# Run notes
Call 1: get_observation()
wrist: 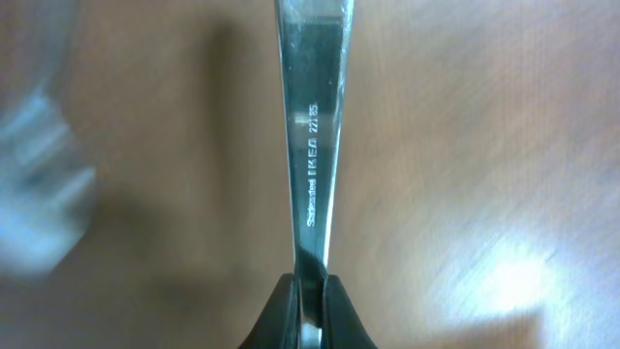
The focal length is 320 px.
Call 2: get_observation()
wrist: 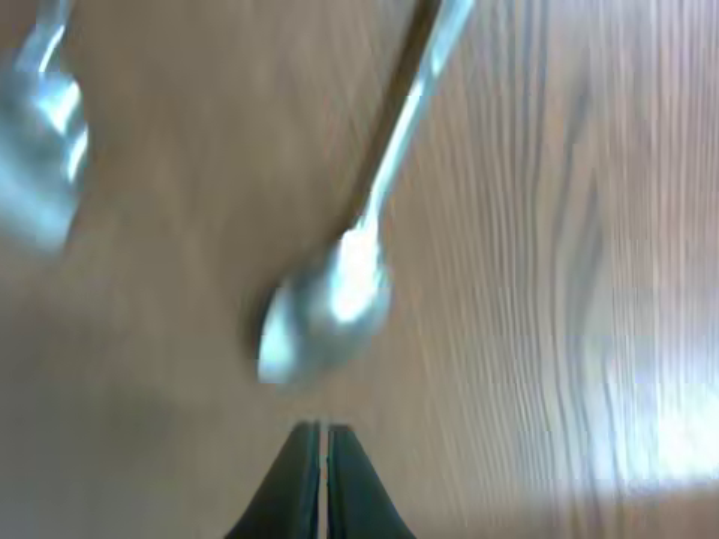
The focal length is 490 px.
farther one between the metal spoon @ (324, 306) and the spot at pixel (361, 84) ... metal spoon @ (324, 306)
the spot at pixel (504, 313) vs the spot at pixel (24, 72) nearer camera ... spot at pixel (24, 72)
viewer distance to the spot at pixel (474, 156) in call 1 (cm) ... 13.7
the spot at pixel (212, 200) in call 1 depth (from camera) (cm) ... 13.1
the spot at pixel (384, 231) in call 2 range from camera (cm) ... 16.3
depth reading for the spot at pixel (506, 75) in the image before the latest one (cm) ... 12.6
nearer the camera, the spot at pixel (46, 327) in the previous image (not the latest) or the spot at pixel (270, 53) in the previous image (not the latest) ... spot at pixel (270, 53) in the previous image (not the latest)
